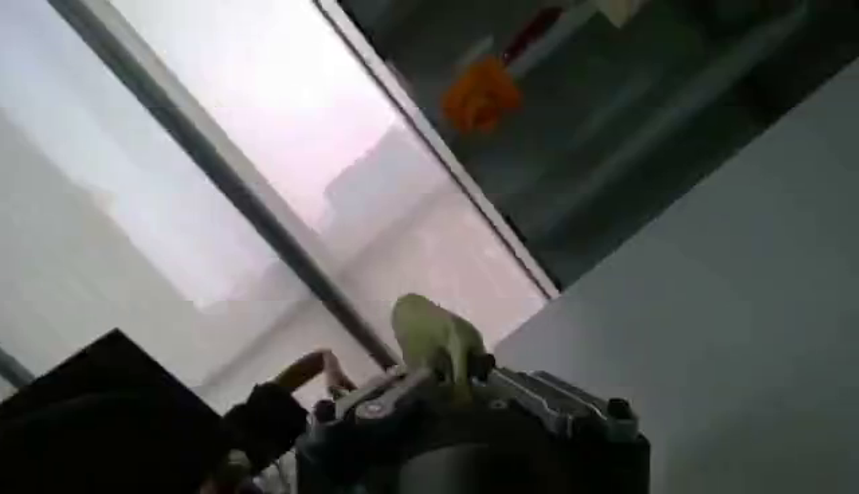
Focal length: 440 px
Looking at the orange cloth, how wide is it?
~18.4 centimetres.
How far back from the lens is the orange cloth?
~108.7 centimetres.
